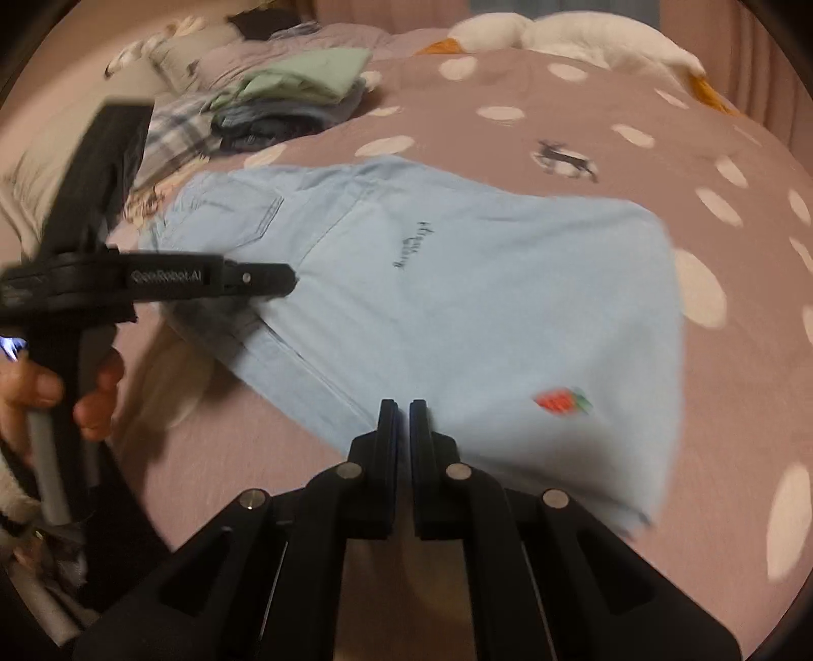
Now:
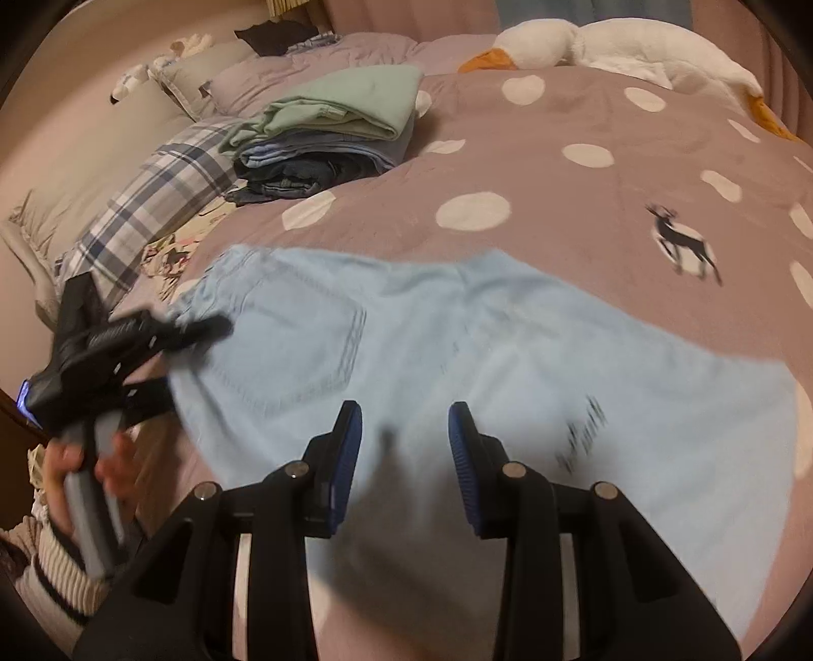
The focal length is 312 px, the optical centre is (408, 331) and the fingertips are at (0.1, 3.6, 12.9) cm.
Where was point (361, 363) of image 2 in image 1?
[272, 224]
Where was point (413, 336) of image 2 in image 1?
[310, 206]
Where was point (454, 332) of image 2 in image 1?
[336, 200]
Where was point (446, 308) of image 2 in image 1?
[337, 190]
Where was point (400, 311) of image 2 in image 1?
[307, 196]
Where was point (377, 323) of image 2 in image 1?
[290, 205]
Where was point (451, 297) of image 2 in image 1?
[343, 184]
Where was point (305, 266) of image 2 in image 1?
[249, 179]
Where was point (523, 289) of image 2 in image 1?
[392, 170]
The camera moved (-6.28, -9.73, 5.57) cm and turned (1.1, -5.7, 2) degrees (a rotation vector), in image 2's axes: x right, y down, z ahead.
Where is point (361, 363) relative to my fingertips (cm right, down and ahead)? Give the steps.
Same point in image 1: (272, 224)
Lens distortion: too large to triangulate
Estimated depth: about 18.2 cm
Right of the camera = (x - centre x) * depth / focal length = (361 - 408) * 18.2 / 312 = -2.7 cm
Down from the camera = (y - centre y) * depth / focal length = (363 - 331) * 18.2 / 312 = 1.9 cm
Offset = (right, down, depth) - fingertips = (-2.7, 1.9, 18.2) - (0.1, 3.6, 12.9) = (-2.8, -1.7, 5.3) cm
Would closing now pinch that exact spot? no
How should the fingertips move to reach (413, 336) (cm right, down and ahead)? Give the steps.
Same point in image 1: (310, 206)
Lens distortion: too large to triangulate
Estimated depth: about 18.4 cm
Right of the camera = (x - centre x) * depth / focal length = (413 - 408) * 18.4 / 312 = 0.3 cm
Down from the camera = (y - centre y) * depth / focal length = (336 - 331) * 18.4 / 312 = 0.3 cm
Offset = (right, down, depth) - fingertips = (0.3, 0.3, 18.4) - (0.1, 3.6, 12.9) = (0.2, -3.3, 5.5) cm
Would closing now pinch that exact spot? no
